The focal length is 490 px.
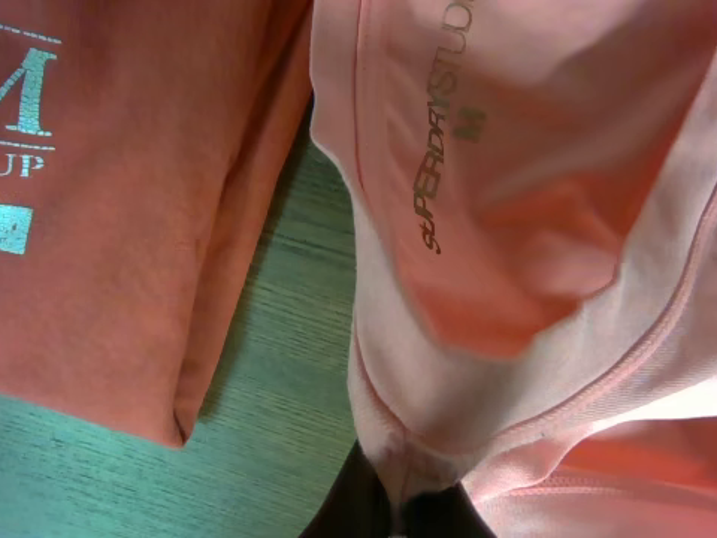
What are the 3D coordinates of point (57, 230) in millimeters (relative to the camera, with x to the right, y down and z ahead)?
(-92, -12, 156)

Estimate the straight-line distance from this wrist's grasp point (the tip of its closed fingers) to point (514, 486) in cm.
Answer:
7.6

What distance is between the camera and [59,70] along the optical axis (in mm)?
142

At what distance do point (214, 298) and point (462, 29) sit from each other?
119mm

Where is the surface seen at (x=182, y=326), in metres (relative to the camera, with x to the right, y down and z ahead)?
(-0.058, 0.019, 0.167)

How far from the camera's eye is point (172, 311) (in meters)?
0.16

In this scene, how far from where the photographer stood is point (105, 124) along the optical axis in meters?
0.15

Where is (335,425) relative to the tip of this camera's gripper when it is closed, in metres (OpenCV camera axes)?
(-0.016, 0.027, 0.095)

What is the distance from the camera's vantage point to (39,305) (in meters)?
0.16

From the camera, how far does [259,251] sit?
0.18 meters

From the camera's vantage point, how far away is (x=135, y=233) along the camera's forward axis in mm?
156

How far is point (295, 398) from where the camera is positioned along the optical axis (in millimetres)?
190

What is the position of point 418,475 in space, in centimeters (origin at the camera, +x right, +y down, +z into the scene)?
(0.9, 2.9, 6.8)

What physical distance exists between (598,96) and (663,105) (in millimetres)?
19

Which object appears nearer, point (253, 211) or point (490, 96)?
point (490, 96)

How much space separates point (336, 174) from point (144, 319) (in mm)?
79

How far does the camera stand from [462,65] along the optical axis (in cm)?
14.0

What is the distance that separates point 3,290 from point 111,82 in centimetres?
7.5

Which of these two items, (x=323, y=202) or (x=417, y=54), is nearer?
(x=417, y=54)

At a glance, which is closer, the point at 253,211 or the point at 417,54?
the point at 417,54

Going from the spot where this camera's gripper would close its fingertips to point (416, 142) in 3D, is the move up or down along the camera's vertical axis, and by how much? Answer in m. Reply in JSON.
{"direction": "up", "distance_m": 0.071}

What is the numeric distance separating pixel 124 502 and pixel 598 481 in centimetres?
19.9

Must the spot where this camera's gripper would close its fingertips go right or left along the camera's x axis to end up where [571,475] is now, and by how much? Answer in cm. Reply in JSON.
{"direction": "right", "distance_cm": 6.1}

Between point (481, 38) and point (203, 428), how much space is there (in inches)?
6.96

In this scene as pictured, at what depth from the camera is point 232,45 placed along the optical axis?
0.459ft
